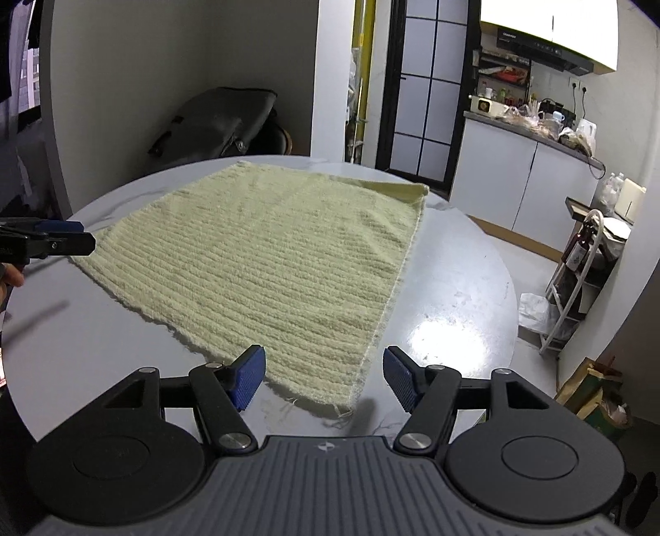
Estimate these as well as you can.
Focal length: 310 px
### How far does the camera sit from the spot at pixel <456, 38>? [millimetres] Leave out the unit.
1629

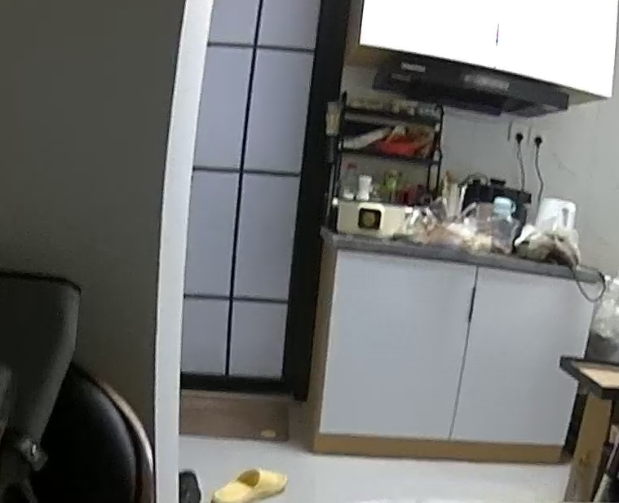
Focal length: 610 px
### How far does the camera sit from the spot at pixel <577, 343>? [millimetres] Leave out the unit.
2011

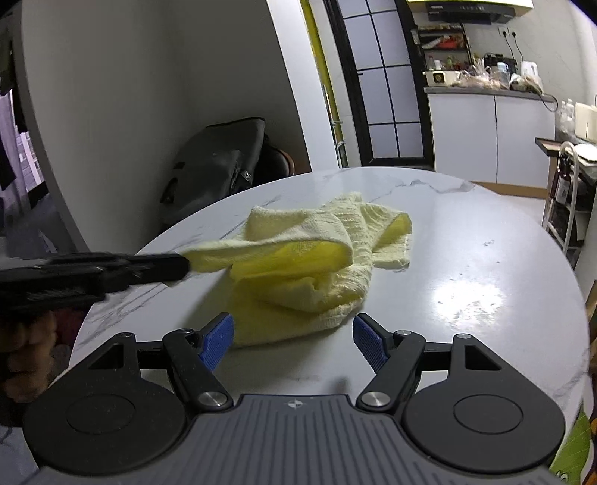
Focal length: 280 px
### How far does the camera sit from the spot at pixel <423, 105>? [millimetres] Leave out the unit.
1924

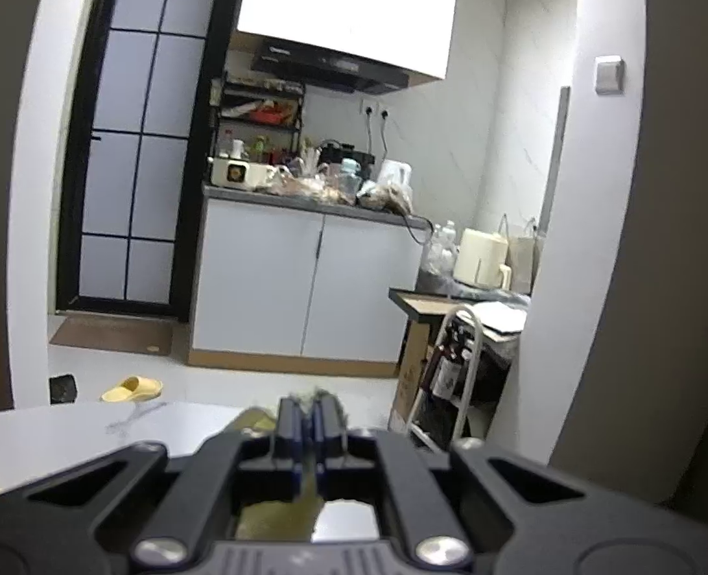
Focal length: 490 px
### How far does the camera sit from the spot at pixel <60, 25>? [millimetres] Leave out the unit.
599

